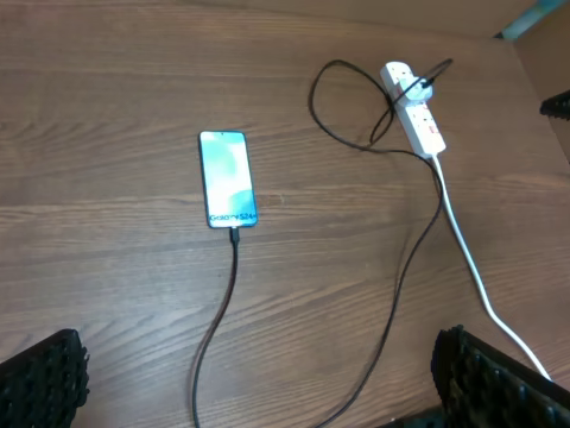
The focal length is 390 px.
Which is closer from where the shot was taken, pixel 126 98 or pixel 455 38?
pixel 126 98

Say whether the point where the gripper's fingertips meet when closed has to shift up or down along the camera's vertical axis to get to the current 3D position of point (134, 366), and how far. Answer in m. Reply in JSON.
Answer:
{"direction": "down", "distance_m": 0.154}

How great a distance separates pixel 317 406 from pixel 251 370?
4.18 inches

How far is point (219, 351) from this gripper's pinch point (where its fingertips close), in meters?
0.440

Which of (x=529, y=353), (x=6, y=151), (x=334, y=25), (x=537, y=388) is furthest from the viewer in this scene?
(x=334, y=25)

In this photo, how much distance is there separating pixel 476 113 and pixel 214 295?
710mm

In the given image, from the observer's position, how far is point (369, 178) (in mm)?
701

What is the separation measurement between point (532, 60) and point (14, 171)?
1151 millimetres

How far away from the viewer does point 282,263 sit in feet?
1.904

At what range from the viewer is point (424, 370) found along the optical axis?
0.613m

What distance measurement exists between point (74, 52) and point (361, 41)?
55.8cm

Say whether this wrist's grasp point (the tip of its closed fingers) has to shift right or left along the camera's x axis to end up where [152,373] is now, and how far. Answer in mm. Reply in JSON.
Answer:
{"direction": "left", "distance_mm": 155}

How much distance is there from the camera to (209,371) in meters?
0.489

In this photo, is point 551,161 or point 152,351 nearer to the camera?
point 152,351

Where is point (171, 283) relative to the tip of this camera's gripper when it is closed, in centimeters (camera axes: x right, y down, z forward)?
(-14.4, 6.0, 41.3)

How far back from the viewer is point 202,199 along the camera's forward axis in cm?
56.6

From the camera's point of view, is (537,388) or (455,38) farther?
(455,38)

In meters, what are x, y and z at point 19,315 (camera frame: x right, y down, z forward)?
(-0.313, 0.120, 0.428)

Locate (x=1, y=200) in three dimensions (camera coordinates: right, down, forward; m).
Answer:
(-0.360, -0.017, 0.459)

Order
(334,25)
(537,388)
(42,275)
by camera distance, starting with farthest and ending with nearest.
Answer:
(334,25) → (42,275) → (537,388)

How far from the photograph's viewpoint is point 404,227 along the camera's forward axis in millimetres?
694

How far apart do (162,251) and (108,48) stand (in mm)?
341

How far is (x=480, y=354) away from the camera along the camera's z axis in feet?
0.274

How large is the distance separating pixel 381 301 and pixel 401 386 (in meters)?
0.127

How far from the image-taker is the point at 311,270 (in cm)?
59.5

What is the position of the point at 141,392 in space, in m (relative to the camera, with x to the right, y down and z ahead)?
(-0.174, 0.217, 0.453)

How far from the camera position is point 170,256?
519mm
